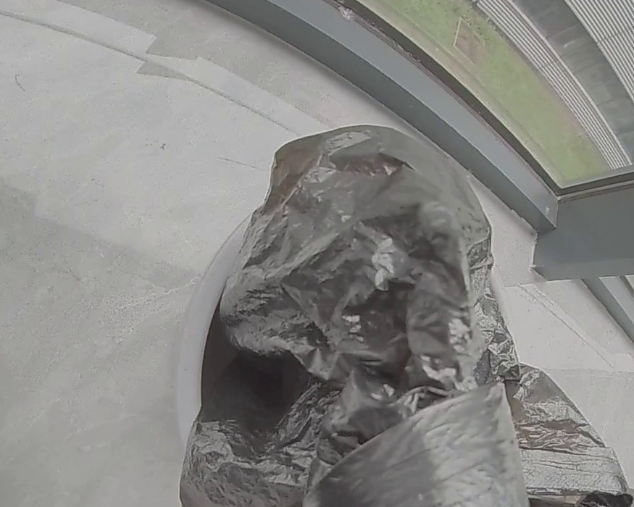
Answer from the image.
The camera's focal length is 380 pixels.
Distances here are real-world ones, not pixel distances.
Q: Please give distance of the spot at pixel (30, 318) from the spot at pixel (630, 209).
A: 83.9 centimetres
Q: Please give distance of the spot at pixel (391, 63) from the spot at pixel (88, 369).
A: 51.7 centimetres
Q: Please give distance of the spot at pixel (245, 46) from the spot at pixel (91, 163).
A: 23.2 centimetres
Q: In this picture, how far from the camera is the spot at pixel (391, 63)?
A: 50.5 centimetres
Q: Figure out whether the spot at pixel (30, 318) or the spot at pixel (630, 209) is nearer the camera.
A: the spot at pixel (30, 318)
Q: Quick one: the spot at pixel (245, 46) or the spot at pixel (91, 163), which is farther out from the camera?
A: the spot at pixel (245, 46)
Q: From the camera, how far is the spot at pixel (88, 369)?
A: 31.2 centimetres
